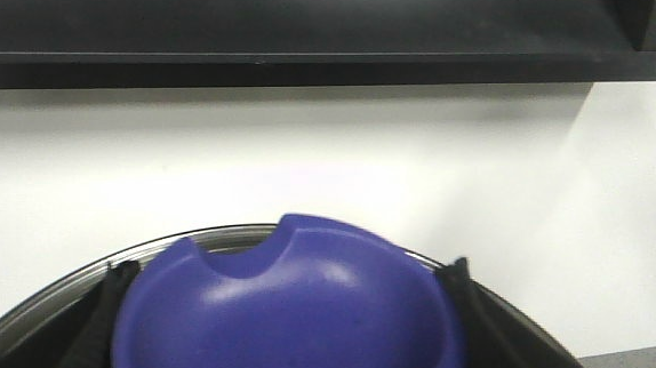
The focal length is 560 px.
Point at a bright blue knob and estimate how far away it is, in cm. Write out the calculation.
Position in the image: (317, 334)
Endpoints: (116, 327), (460, 327)
Size in pixels = 460 − 116 = 344 px
True size ≈ 5.4 cm
Depth = focal length × true size / size in pixels = 560 × 5.4 / 344 = 8.8 cm
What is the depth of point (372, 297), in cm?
9.6
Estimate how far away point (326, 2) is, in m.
0.392
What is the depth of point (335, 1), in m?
0.393
